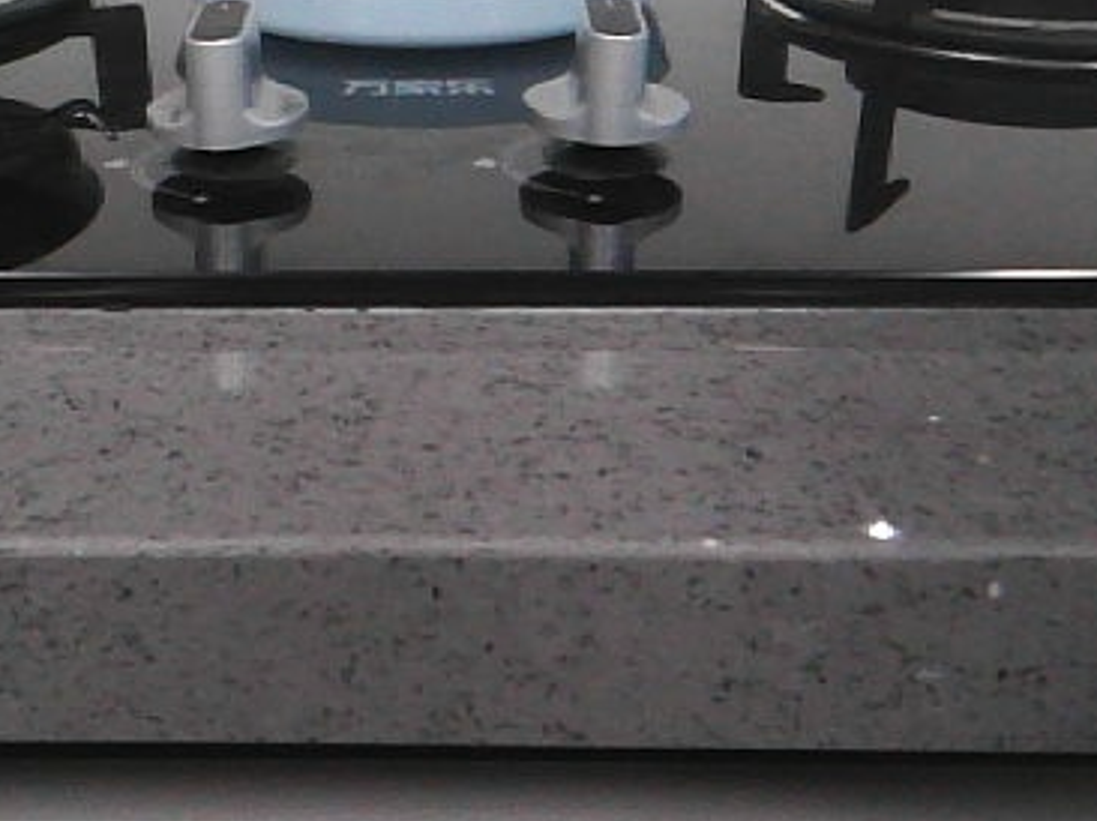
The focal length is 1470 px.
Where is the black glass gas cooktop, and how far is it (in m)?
(415, 178), 0.848 m
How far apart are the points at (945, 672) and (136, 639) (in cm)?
13.2
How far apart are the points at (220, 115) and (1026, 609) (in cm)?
20.4
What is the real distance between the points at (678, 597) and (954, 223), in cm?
68.3
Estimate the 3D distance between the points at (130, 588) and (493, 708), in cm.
6.3
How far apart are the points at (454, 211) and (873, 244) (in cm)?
24.4
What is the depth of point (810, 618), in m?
0.237
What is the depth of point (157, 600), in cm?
23.8
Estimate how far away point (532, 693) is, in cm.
24.4
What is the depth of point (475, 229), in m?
0.858
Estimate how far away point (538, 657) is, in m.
0.241
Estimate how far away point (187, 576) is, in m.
0.237
